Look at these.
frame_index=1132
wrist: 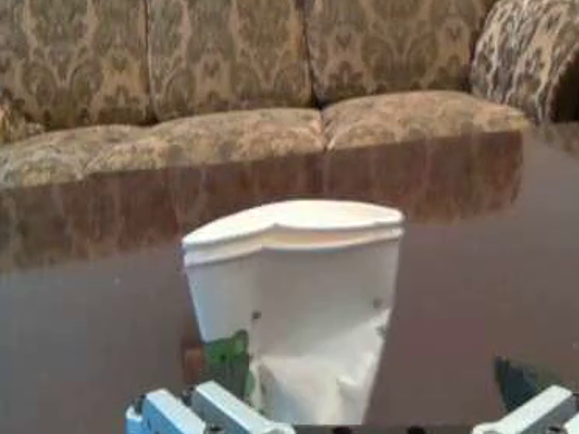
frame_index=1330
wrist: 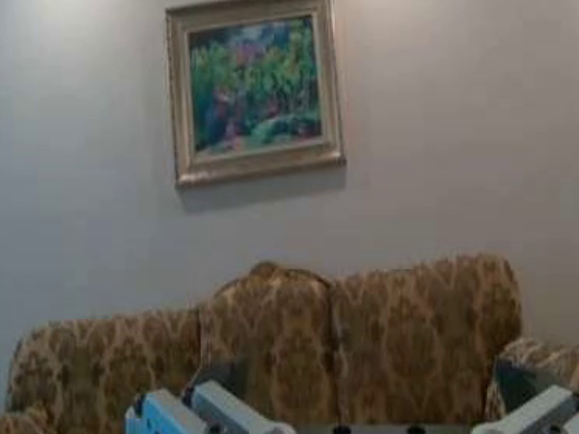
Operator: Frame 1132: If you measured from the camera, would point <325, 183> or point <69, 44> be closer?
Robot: point <325, 183>
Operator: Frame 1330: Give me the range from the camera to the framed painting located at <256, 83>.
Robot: approximately 239 cm
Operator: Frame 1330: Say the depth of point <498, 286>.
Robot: approximately 191 cm
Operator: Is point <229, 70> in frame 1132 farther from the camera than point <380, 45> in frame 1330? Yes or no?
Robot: no
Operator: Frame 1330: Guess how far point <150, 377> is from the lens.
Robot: approximately 201 cm
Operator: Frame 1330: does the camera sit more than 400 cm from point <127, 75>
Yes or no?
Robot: no
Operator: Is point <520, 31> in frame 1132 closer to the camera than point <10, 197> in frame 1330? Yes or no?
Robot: yes
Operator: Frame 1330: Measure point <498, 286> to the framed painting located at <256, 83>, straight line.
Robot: approximately 128 cm
